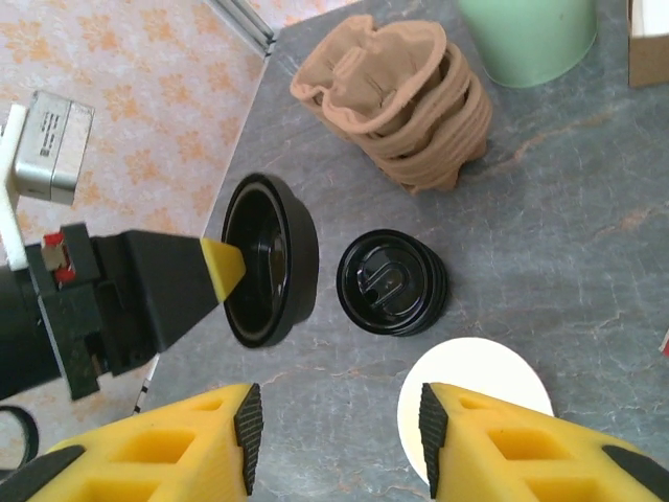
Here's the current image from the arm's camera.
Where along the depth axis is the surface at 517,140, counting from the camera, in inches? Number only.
15.2
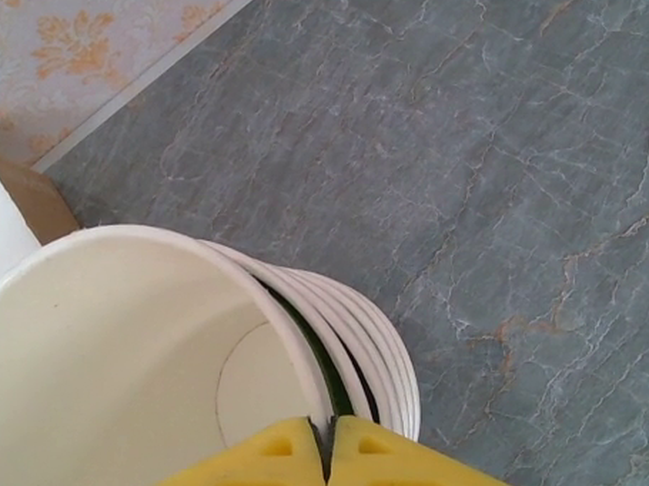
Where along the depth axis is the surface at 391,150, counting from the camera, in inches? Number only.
12.5
